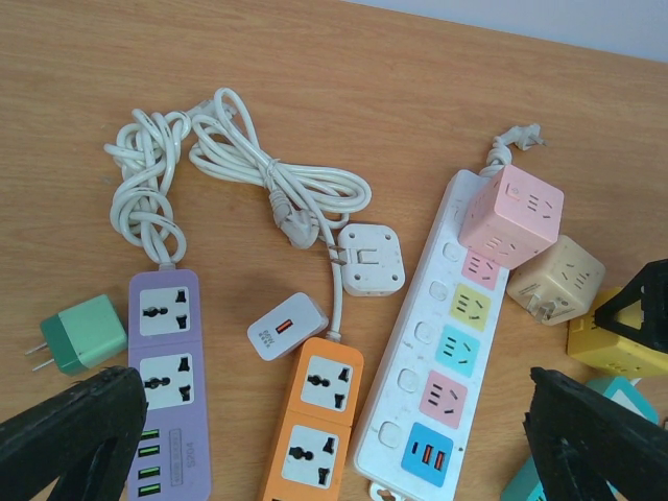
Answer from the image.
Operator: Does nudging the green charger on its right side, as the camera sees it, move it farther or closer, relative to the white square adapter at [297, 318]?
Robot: farther
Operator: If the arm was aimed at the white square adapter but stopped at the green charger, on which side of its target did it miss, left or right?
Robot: left
